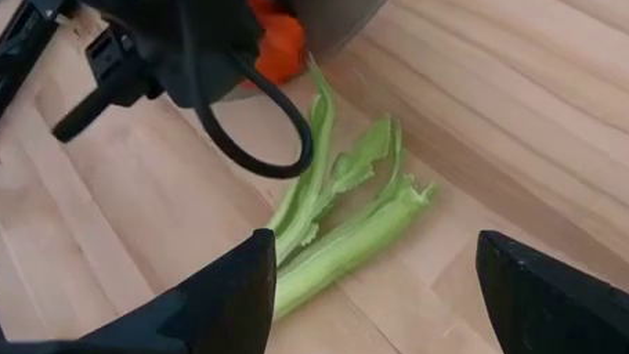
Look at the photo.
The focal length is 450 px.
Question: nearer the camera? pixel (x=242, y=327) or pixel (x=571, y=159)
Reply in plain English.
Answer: Pixel (x=242, y=327) is closest.

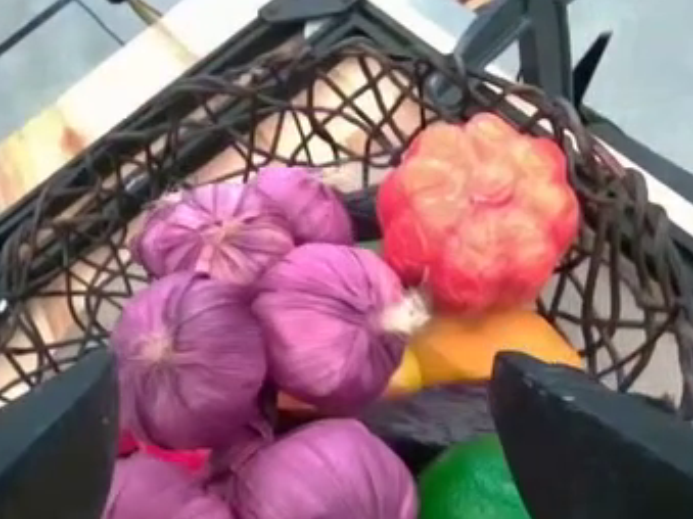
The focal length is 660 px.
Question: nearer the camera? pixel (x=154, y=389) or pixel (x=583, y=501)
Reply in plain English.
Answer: Pixel (x=583, y=501) is closest.

